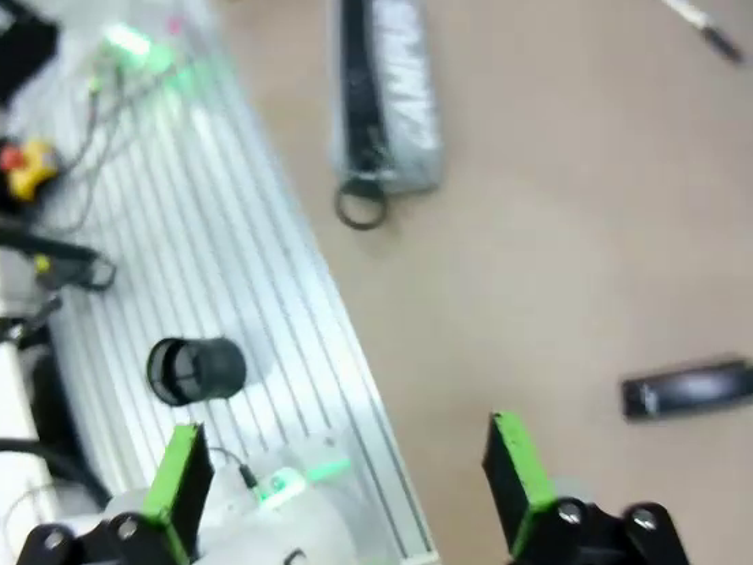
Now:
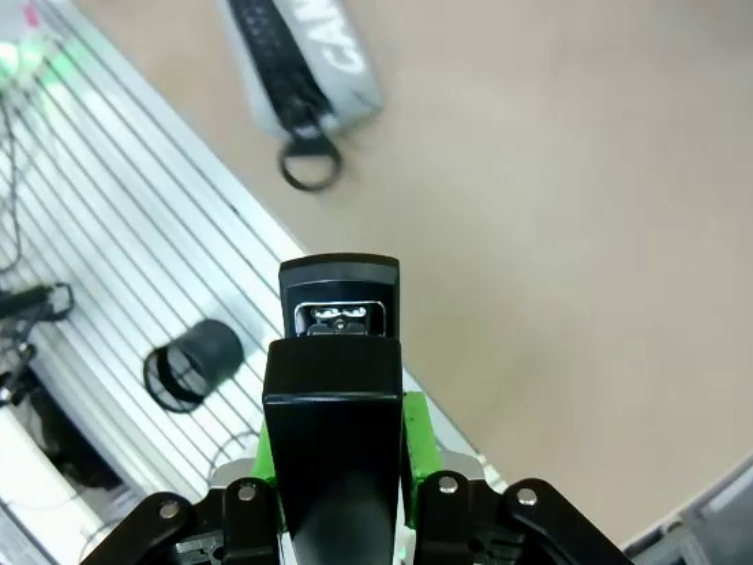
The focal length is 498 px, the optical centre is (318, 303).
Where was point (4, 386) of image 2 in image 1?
[18, 327]
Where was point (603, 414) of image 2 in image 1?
hidden
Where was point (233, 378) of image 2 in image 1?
[227, 400]
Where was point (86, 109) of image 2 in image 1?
[190, 121]
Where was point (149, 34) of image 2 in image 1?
[268, 69]
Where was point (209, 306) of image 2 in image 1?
[230, 327]
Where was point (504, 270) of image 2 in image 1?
[497, 356]
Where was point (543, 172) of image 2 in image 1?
[556, 279]
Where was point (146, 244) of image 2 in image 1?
[196, 254]
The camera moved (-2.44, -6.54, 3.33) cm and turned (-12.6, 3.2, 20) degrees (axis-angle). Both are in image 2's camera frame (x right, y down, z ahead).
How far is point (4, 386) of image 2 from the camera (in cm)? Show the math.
Same point in image 1: (18, 327)
Lens distortion: too large to triangulate
Depth by eye ≈ 59.7 cm
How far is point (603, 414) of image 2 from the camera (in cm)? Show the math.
Same point in image 1: hidden, so can't triangulate
Depth by eye ≈ 36.4 cm
